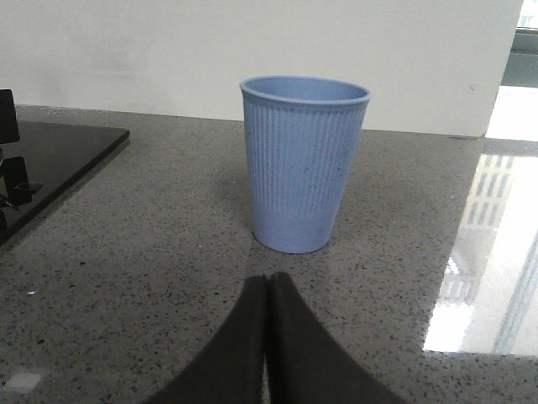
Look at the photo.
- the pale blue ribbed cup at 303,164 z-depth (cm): 24
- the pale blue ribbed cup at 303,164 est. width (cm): 7
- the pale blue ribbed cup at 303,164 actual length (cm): 12
